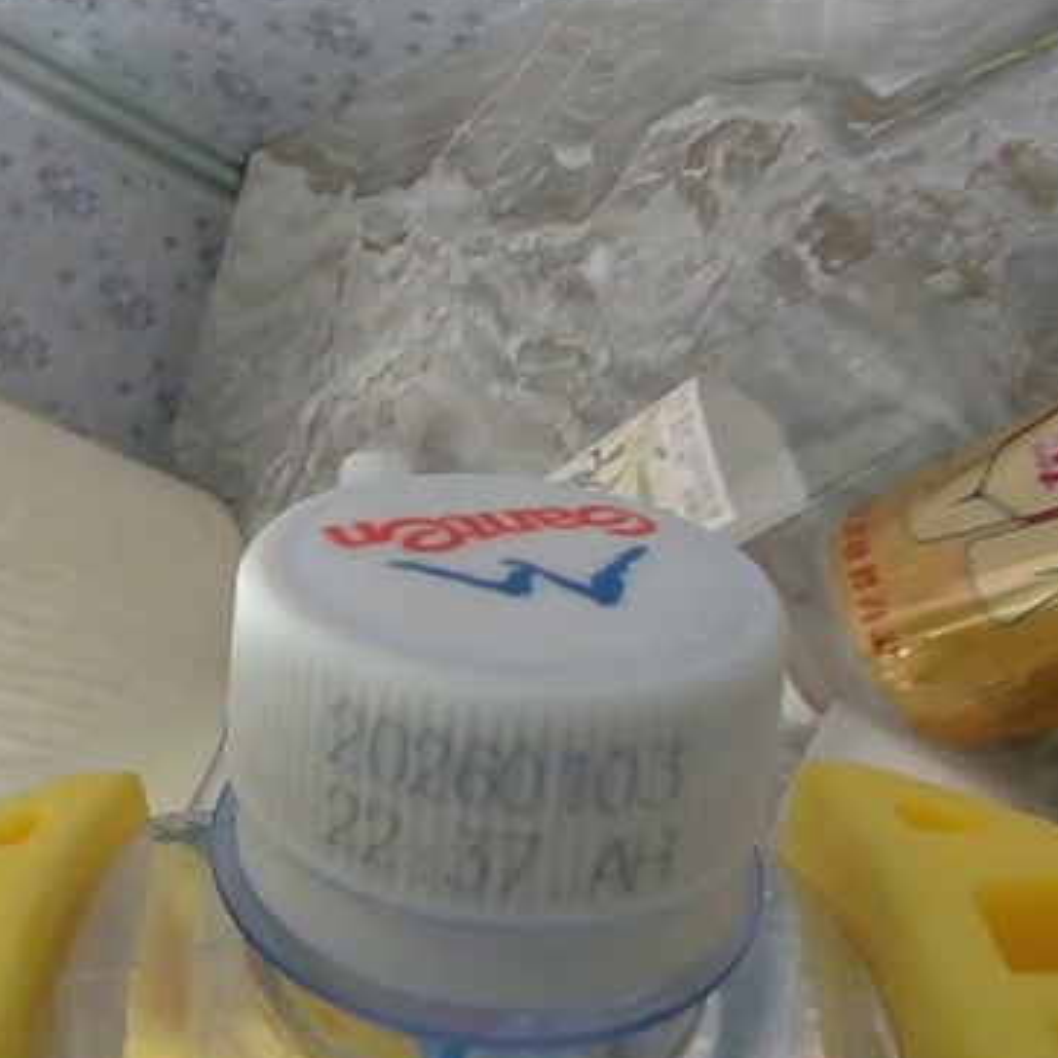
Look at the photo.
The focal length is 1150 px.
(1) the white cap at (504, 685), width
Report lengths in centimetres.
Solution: ~3.8 cm
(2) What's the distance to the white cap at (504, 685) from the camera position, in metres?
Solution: ~0.070 m
